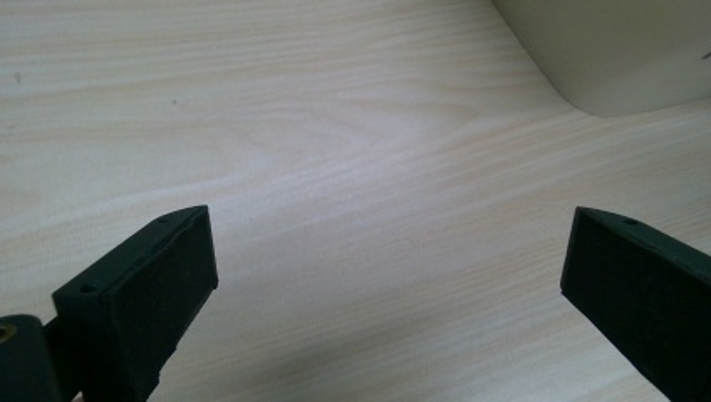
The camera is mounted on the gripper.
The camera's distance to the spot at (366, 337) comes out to 136 mm.
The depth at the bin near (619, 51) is 170 mm.
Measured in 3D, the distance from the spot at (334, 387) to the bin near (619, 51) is 194 mm.
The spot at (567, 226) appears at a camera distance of 167 mm.
